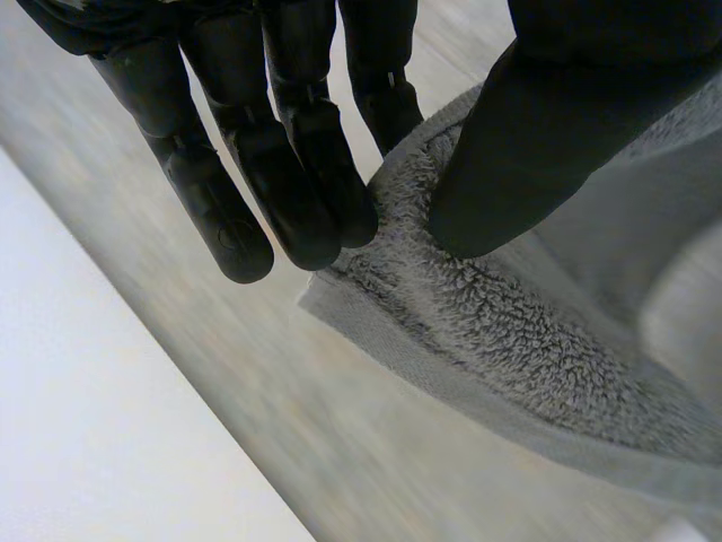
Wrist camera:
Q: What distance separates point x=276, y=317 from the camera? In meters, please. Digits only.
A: 0.600
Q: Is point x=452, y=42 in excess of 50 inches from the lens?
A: no
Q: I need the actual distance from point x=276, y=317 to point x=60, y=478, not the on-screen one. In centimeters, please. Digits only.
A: 28.7
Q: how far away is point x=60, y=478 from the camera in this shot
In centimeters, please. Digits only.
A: 44.3
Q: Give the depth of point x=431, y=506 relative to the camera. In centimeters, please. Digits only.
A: 52.8
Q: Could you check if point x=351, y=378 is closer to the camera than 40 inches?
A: yes
